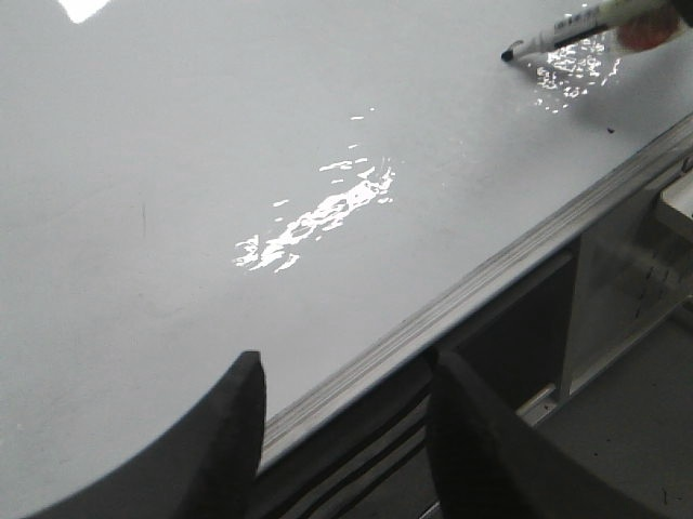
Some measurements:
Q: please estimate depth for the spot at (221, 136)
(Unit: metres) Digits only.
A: 0.276
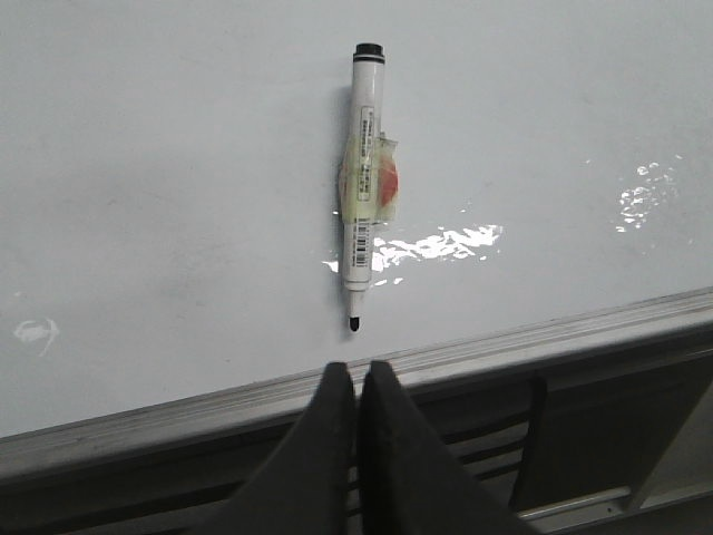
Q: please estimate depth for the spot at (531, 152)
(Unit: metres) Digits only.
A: 0.297
